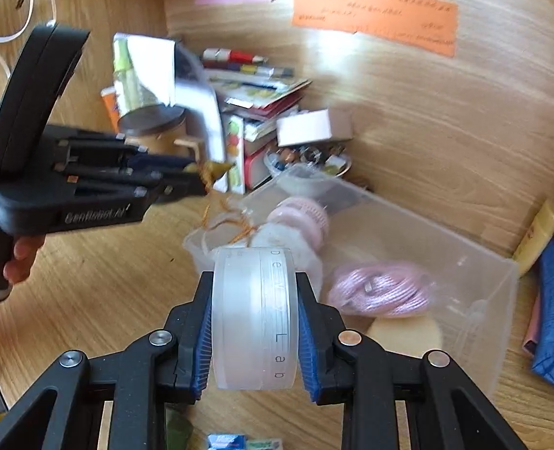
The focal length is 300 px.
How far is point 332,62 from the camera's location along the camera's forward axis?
338mm

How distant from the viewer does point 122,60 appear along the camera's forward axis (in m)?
0.315

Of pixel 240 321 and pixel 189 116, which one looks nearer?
pixel 240 321

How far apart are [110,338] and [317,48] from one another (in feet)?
1.351

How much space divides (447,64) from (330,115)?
0.157 meters

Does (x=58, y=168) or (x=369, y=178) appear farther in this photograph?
(x=369, y=178)

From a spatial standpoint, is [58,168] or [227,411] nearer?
[58,168]

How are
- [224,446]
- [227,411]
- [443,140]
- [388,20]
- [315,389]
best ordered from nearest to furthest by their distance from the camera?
[315,389] → [224,446] → [227,411] → [388,20] → [443,140]

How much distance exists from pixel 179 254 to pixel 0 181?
0.228m

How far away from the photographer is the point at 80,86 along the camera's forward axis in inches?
13.87

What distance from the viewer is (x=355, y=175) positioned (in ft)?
1.343

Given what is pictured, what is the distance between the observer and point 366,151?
383 millimetres

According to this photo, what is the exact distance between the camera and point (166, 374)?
0.067m

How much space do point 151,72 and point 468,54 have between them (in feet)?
1.207

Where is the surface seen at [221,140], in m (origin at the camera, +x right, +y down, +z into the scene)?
(-0.069, -0.105, 0.354)

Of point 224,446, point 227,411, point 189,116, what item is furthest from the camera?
point 189,116

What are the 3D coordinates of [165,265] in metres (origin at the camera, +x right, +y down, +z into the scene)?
(-0.121, 0.045, 0.307)

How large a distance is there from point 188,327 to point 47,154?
5.77 inches

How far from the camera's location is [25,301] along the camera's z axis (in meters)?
0.244

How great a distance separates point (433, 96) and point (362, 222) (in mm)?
175

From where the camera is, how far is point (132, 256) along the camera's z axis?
1.024ft

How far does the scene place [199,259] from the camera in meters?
0.230

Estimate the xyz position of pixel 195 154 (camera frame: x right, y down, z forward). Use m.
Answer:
(-0.096, -0.083, 0.335)
